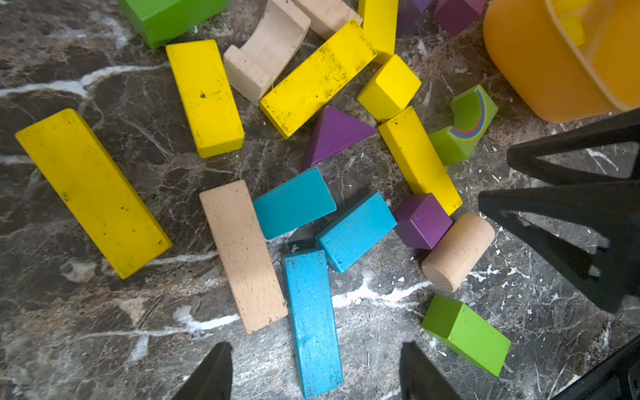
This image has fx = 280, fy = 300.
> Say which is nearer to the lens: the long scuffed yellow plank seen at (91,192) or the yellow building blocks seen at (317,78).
long scuffed yellow plank
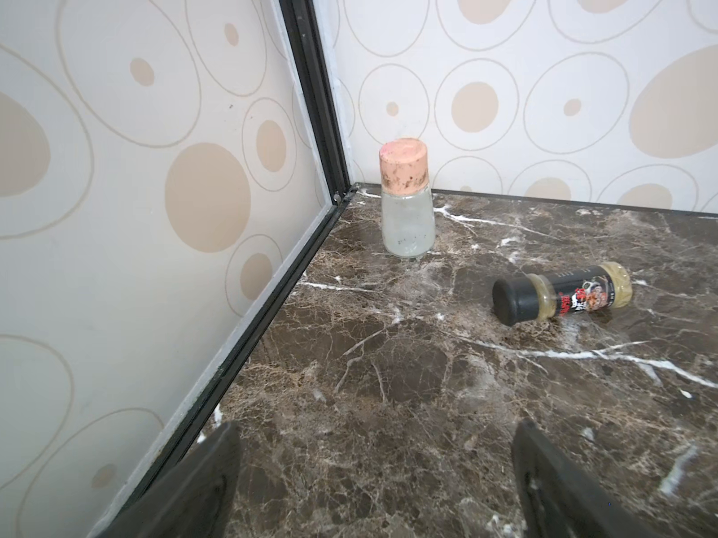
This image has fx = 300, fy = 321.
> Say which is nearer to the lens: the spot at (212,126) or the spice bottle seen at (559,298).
spice bottle seen at (559,298)
